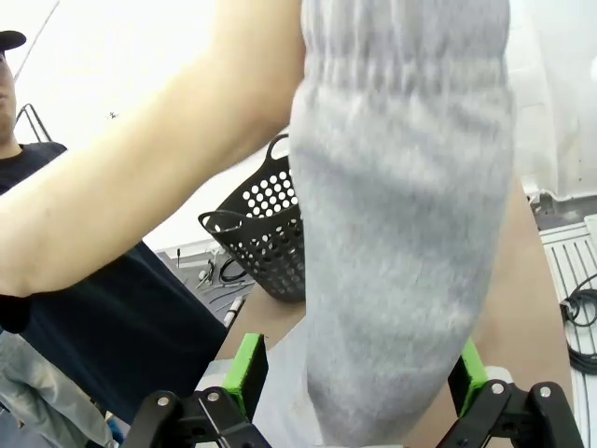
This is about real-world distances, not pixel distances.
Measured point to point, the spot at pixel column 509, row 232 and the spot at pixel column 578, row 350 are 24.5cm apart.
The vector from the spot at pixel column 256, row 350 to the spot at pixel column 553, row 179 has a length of 192.6cm.
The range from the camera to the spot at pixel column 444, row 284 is 7.5cm.
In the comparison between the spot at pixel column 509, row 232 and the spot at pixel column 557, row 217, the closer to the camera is the spot at pixel column 509, row 232.
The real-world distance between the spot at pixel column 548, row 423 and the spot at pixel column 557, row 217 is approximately 188.1cm.
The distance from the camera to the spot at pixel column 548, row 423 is 6.3cm.
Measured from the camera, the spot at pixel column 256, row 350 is 12.1cm away.
